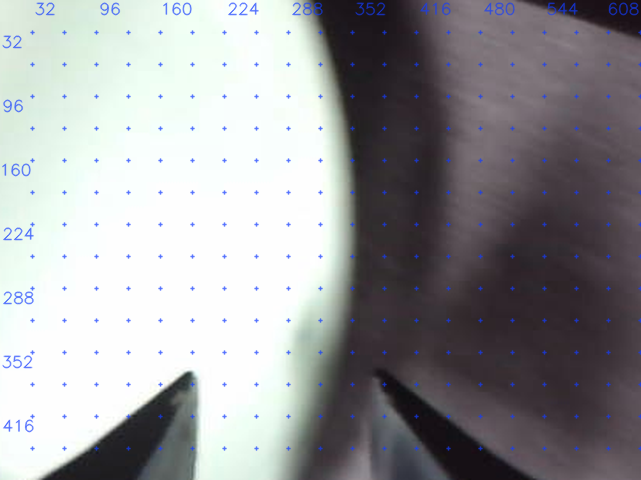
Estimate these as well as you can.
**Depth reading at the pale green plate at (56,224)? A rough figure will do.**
~19 centimeters

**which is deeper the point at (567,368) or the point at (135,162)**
the point at (135,162)

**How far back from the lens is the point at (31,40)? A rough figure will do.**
~19 centimeters

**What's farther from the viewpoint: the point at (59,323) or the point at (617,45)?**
the point at (59,323)

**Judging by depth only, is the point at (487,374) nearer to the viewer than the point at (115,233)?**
yes

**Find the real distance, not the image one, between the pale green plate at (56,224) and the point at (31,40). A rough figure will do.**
~5 centimeters

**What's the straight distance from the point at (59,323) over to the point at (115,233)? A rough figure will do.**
~3 centimeters

